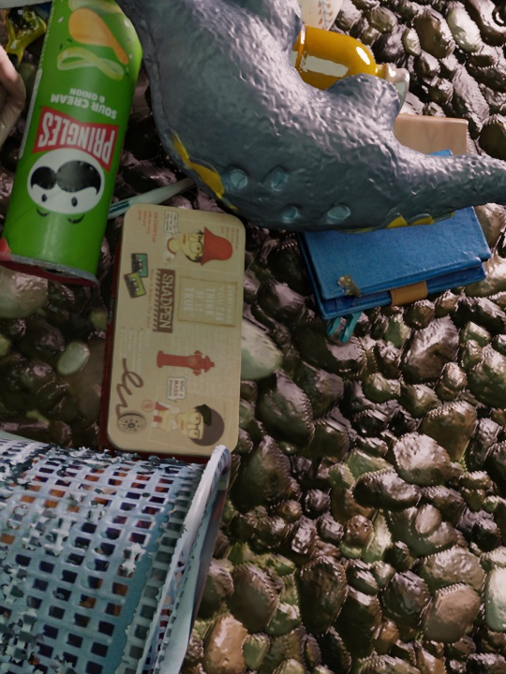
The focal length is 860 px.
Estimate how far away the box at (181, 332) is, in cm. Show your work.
Edge pixels: (184, 207), (166, 455)
Actual size ≈ 17.1 cm
Size in the image = √((184 - 166)² + (455 - 207)²) = 249 px
Distance = focal length × actual size / size in the image = 860 × 17.1 / 249 = 59.1 cm
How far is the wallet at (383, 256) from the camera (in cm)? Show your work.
Edge pixels: (310, 277), (484, 234)
Actual size ≈ 13.2 cm
Size in the image = √((484 - 310)² + (277 - 234)²) = 179 px
Distance = focal length × actual size / size in the image = 860 × 13.2 / 179 = 63.4 cm
